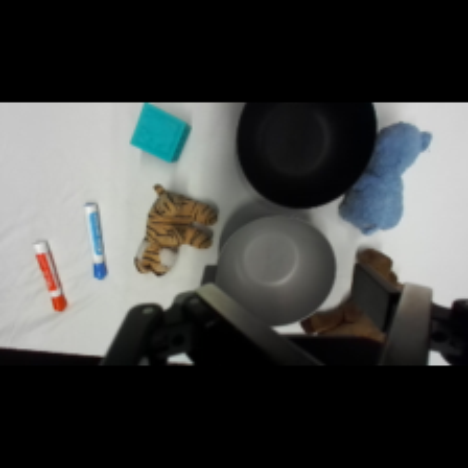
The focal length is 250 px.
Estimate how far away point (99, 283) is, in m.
0.429
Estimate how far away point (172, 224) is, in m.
0.356
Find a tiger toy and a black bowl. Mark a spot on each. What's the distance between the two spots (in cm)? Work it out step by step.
Tiger toy: at (172, 230), depth: about 34.1 cm
Black bowl: at (306, 149), depth: about 37.8 cm
Offset in the image plane: about 22.7 cm
Depth offset = 37.8 - 34.1 = 3.7 cm
Straight-line distance = sqrt(offset in the image plane^2 + depth offset^2) = sqrt(22.7^2 + 3.7^2) = 23.0 cm
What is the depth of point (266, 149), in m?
0.375
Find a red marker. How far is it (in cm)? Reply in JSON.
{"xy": [49, 276], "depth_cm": 41.4}
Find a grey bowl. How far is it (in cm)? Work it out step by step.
Location: (274, 266)
Edges: (235, 232), (322, 301)
Apparent size = sqrt((322 - 235)^2 + (301 - 232)^2) = 111 px
Physical size: about 17.2 cm
Distance from the camera = focal length * physical size / apparent size = 250 * 17.2 / 111 = 38.7 cm
